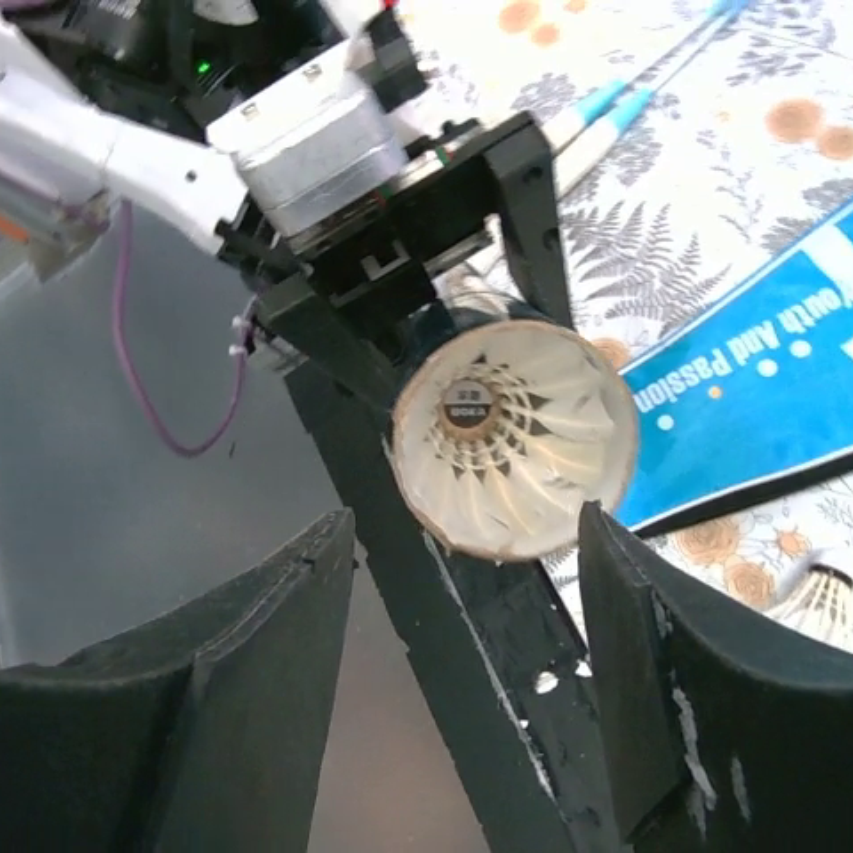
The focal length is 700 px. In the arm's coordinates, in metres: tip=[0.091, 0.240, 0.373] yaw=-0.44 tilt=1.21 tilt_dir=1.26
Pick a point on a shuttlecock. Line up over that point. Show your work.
Shuttlecock: pixel (516, 436)
Going straight down, the gripper lands at: (523, 554)
Offset right in the image ~ 0.000 m
Offset up in the image ~ 0.032 m
Image right, in the arm's axes = (cos(yaw), sin(yaw)) = (cos(-0.44), sin(-0.44)) = (0.905, -0.426)
Image up, in the arm's axes = (-sin(yaw), cos(yaw)) = (0.426, 0.905)
Move = offset right * image right + offset up * image up = 0.000 * (0.905, -0.426) + 0.032 * (0.426, 0.905) = (0.014, 0.029) m
Goal = tip + move = (0.091, 0.240) + (0.014, 0.029) = (0.105, 0.269) m
Length of the move = sqrt(0.014**2 + 0.029**2) = 0.032 m
Already lined up (within 0.02 m)? 0.032 >= 0.02, so no
